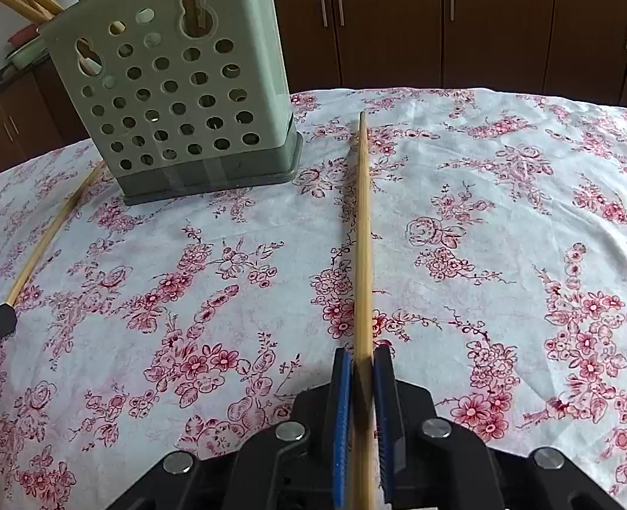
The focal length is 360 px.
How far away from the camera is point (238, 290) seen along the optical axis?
0.165m

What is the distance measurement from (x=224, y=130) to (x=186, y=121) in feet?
0.076

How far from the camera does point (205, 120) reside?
0.622 ft

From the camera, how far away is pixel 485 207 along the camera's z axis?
17.6cm

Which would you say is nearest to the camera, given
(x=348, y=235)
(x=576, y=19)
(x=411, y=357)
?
(x=411, y=357)

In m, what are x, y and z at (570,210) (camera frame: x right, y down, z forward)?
(0.141, -0.026, 0.164)

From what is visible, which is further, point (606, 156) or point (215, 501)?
point (606, 156)

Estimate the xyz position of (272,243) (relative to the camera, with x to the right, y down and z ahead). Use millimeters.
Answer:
(-21, -6, 182)

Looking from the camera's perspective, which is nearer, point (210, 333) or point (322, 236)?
point (210, 333)

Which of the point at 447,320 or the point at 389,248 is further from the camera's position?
the point at 389,248

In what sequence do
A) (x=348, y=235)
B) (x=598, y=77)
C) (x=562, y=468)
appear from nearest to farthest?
(x=562, y=468) → (x=348, y=235) → (x=598, y=77)

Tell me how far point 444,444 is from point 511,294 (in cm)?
9.2

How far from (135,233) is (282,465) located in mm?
187

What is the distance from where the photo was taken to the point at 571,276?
13.6 cm

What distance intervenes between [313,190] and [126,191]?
0.446 ft

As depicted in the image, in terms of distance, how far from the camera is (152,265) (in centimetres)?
18.8

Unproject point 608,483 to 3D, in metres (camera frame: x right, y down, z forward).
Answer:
(0.097, 0.078, 0.074)

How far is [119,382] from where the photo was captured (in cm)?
14.0

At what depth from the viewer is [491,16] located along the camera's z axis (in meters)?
0.958

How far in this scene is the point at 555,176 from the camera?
0.610 feet

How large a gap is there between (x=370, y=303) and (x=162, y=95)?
0.155 meters

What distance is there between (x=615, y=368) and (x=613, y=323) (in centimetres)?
2.2

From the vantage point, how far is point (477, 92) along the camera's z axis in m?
0.271
